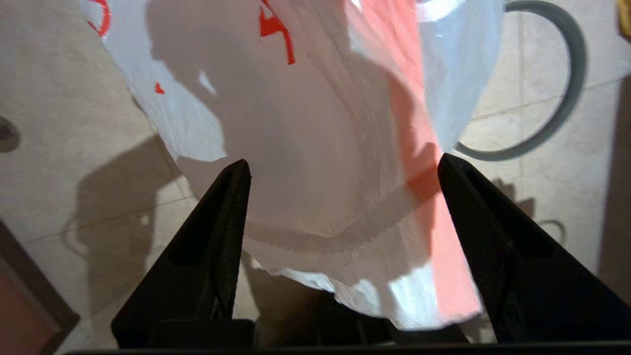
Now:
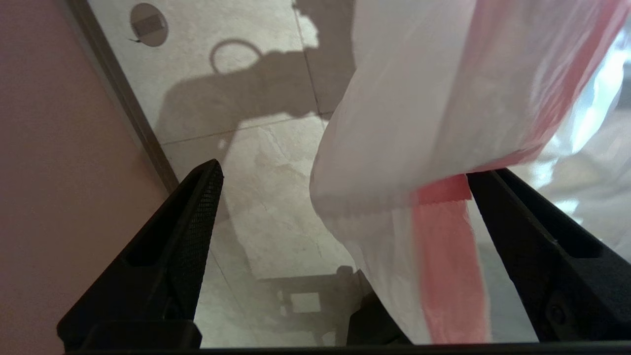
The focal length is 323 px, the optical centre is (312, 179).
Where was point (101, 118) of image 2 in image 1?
out of view
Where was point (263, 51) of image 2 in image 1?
[122, 151]
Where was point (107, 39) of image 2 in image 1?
out of view
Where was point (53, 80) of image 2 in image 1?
out of view
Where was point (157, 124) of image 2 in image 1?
[16, 223]
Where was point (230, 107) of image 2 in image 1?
[96, 200]
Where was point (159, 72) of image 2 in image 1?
[14, 175]
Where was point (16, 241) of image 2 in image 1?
out of view
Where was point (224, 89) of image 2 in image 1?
[87, 186]
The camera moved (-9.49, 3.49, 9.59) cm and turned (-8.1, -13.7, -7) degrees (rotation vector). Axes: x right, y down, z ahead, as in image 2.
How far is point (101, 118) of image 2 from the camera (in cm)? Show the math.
In image 1: out of view, so can't triangulate
Depth by eye ≈ 49.8 cm
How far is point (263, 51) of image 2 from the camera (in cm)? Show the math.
In image 1: (122, 151)
Lens distortion: small
With the camera's turn undone = (122, 151) rotated by (8.1, 13.7, 7) degrees = (218, 92)
Shift in x = 218 − 263 = -45 px
Pixels from centre = 218 − 312 = -94 px
Depth = (focal length × move right − pixels from centre × move ahead) / shift = (323 × (-9.49) − (-94) × 9.59) / (-45) = (-3065.27 − (-901.46)) / (-45) = -2163.81 / (-45) = 48.1 cm
